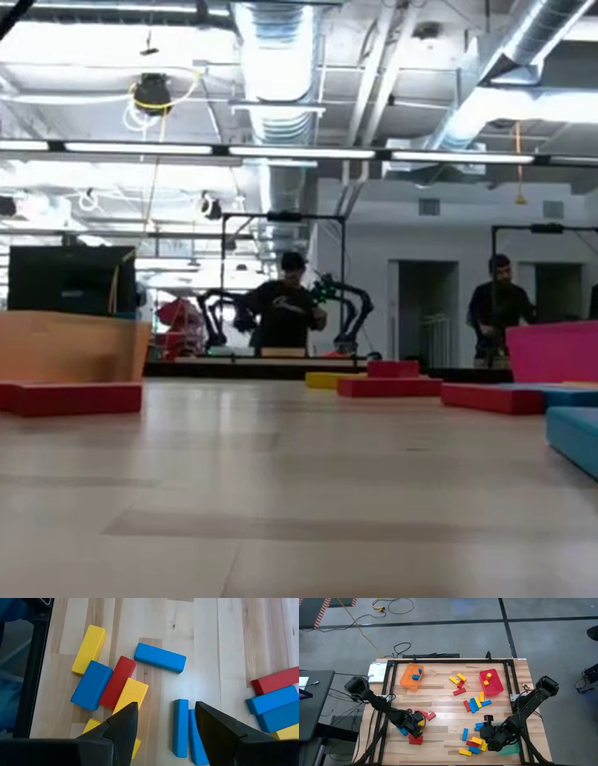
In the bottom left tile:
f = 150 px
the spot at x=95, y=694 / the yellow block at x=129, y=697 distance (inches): 1.7
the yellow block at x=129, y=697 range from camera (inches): 7.7
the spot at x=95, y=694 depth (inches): 7.6
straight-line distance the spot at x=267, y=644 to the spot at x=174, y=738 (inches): 8.9
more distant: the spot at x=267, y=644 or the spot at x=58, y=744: spot at x=267, y=644
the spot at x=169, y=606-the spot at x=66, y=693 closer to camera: spot at x=66, y=693
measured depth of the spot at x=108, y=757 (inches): 2.2
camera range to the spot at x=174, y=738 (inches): 8.2
